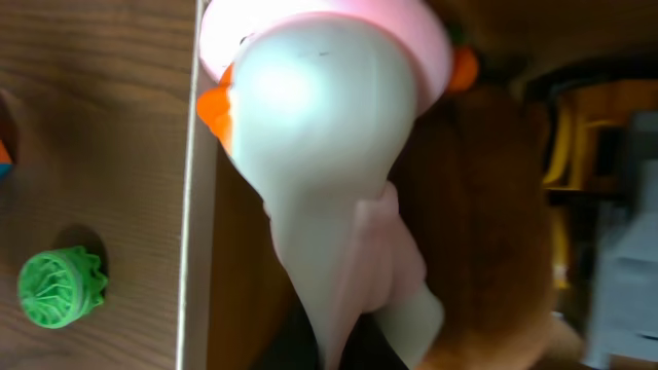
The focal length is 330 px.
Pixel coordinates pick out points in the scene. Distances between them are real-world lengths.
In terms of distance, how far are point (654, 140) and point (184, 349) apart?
0.862 ft

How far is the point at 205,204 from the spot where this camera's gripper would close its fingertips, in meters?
0.14

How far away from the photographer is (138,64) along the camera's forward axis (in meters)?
0.23

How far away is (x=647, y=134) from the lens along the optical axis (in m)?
0.11

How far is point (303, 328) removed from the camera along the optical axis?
0.232ft

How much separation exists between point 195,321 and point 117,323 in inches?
2.59

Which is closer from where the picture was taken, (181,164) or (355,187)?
(355,187)

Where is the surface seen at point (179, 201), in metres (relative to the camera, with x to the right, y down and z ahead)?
(-0.097, 0.012, 0.221)

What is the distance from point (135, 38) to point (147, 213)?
120mm

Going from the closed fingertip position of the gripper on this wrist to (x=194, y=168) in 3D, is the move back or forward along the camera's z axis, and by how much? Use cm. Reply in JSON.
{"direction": "forward", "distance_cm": 12.3}

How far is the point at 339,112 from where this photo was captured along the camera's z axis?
0.07m

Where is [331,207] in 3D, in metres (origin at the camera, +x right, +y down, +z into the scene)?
(0.001, 0.005, 0.075)

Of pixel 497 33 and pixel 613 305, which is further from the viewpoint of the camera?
pixel 497 33

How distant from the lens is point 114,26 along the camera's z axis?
231 mm

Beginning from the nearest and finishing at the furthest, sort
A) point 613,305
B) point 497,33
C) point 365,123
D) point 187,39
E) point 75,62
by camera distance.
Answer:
point 365,123 → point 613,305 → point 497,33 → point 187,39 → point 75,62

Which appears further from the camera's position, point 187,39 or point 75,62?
point 75,62

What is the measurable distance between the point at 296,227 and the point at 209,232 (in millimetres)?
157

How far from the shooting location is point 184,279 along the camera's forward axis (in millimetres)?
221

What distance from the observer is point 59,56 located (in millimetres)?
244

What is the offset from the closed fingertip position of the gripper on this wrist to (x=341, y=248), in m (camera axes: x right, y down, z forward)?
(0.004, -0.021, -0.022)

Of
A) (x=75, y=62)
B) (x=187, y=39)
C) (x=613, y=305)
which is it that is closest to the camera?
(x=613, y=305)

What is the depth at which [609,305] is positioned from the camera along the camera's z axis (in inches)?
4.07

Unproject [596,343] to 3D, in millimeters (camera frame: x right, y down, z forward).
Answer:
(86, 51, 105)

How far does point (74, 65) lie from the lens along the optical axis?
240 mm

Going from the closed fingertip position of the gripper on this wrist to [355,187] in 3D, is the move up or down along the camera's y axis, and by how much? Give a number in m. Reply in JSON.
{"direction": "up", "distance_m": 0.034}

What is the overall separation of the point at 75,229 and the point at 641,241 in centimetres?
31.5
